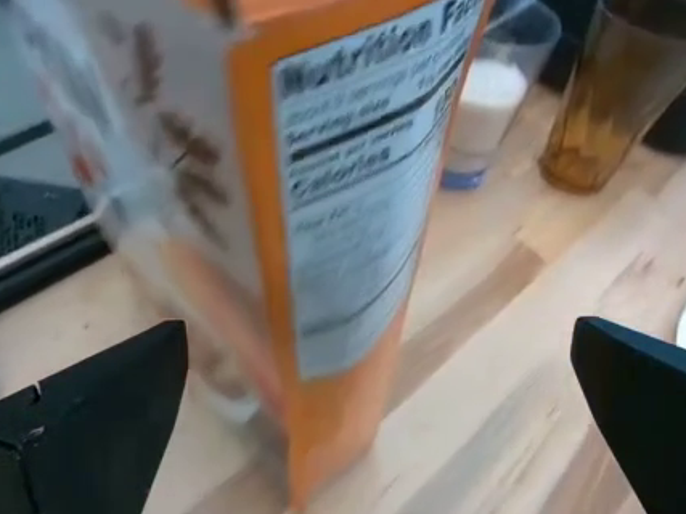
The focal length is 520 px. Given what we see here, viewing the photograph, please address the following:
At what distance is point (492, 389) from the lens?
362 mm

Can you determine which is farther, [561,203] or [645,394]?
[561,203]

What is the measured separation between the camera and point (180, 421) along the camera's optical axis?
32.9 cm

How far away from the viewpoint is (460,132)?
42.1 centimetres

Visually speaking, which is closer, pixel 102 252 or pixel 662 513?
pixel 662 513

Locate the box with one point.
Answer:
(330, 199)

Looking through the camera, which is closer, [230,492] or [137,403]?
[137,403]

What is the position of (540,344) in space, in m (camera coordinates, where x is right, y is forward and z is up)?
(0.146, 0.388, -0.065)

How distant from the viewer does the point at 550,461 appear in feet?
1.093

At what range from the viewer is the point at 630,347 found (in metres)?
0.090

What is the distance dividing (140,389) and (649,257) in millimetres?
474

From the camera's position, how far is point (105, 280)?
388 mm

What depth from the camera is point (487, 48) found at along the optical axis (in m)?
0.360

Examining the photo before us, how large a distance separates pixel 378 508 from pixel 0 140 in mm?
1896

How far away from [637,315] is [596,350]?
362 mm

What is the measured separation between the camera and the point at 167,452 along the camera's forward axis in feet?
1.037

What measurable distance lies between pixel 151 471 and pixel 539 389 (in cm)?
32.8

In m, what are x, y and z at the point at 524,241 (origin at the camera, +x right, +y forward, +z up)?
(0.156, 0.449, 0.013)
